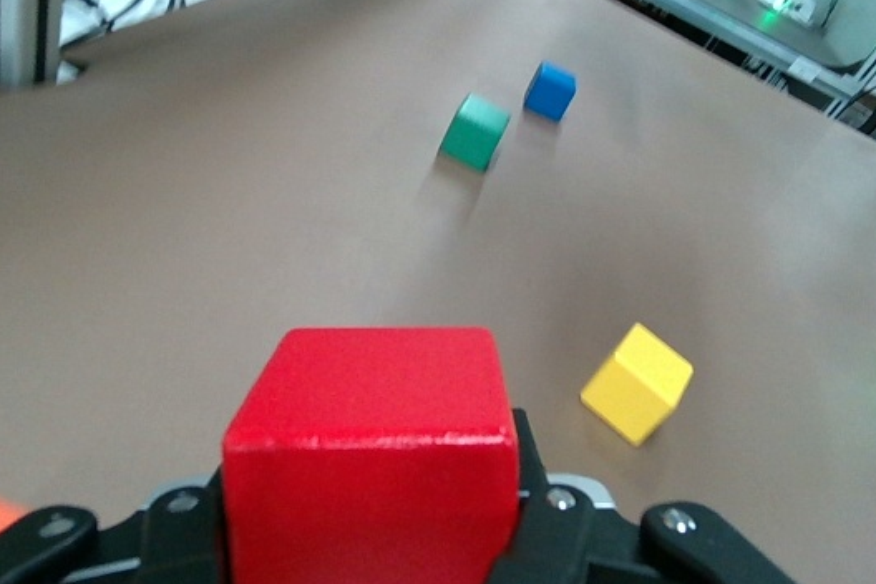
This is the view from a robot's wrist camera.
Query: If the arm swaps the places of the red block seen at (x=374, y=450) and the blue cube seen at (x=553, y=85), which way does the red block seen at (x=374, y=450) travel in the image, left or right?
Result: right
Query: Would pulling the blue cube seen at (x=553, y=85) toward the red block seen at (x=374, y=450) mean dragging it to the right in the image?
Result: no
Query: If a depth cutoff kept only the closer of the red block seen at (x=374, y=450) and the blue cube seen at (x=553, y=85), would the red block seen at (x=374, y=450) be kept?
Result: yes
